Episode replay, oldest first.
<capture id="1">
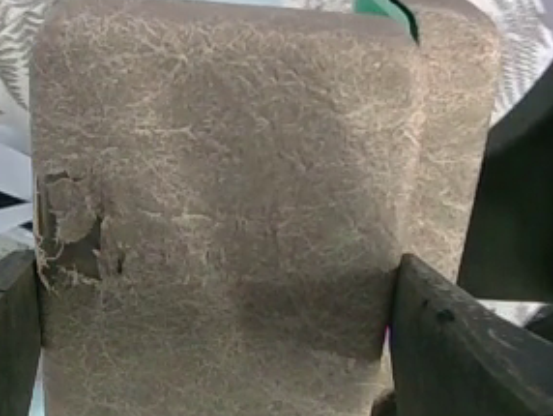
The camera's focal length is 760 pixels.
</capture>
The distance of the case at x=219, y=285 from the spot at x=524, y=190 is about 12.7 centimeters.
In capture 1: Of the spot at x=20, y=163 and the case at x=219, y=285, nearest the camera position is the case at x=219, y=285.
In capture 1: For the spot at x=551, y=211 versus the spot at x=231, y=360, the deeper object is the spot at x=551, y=211.
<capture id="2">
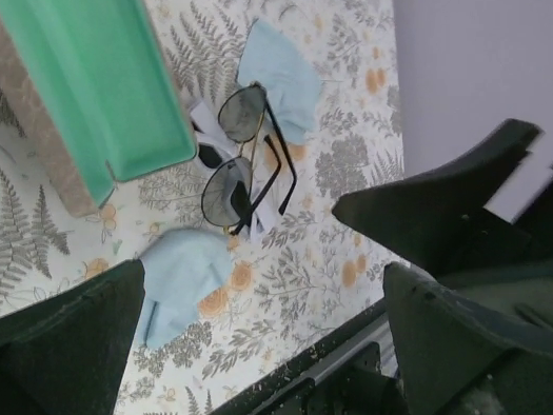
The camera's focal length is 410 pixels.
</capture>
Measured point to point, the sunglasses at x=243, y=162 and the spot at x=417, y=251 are 18.5 centimeters apart.
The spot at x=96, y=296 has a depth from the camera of 10.7 centimeters.
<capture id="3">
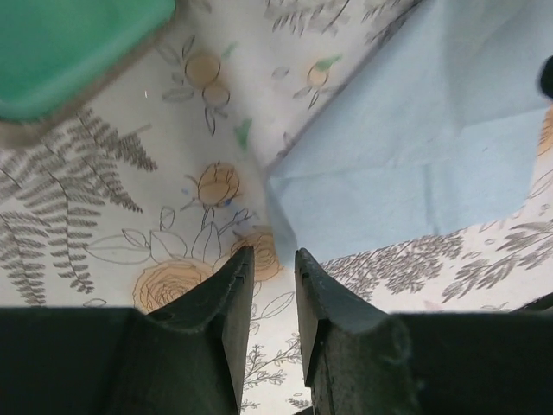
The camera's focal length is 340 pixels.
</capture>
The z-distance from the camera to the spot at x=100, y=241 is 13.8 centimeters.
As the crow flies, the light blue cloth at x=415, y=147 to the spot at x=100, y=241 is 13.9 centimeters.
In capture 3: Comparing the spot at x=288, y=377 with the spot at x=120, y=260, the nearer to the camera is the spot at x=120, y=260.
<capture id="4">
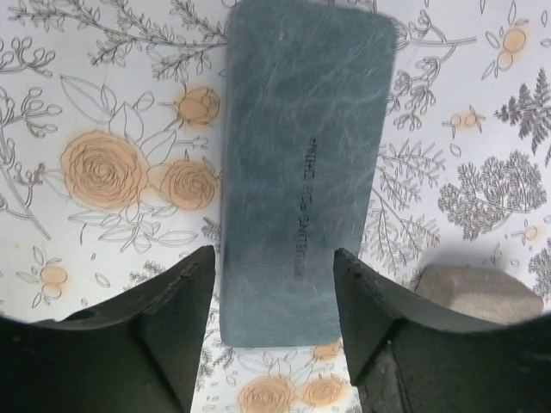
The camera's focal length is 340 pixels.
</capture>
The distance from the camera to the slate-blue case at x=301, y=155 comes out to 14.1 centimeters.
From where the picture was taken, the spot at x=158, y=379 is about 7.9 centimeters away.
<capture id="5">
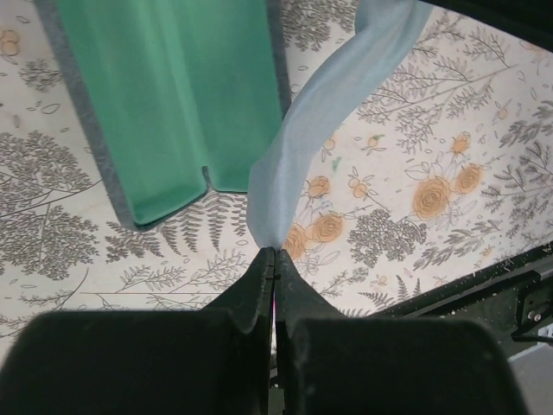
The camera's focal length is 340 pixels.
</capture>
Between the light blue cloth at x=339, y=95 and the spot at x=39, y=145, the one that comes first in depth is the light blue cloth at x=339, y=95.
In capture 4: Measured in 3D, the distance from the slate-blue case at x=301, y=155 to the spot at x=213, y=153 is 5.1 centimeters.
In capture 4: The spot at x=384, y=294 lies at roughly 9.0 centimeters from the camera.
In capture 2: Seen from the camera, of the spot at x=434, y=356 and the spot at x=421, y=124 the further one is the spot at x=421, y=124.
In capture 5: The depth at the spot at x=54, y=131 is 21.1 centimeters.
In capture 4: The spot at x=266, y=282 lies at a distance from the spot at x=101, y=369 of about 10.7 centimeters.
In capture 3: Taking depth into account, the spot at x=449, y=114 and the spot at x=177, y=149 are 11.5 centimeters apart.
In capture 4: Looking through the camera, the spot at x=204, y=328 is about 12.9 centimeters away.
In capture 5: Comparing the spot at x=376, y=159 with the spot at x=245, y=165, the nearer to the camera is the spot at x=245, y=165.
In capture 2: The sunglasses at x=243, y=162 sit 37.2 centimeters from the camera.
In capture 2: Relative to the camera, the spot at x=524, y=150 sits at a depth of 22.7 centimeters.
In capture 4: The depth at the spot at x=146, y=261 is 18.3 centimeters.
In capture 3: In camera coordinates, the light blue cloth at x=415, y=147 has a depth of 14.7 centimeters.
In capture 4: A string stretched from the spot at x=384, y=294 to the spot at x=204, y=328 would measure 7.3 centimeters.
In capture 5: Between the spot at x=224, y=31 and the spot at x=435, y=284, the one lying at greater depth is the spot at x=435, y=284.
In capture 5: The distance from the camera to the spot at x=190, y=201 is 22.9 centimeters.
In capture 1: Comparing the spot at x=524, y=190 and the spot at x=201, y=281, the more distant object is the spot at x=524, y=190.
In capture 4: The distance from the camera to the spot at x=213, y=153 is 16.9 centimeters.
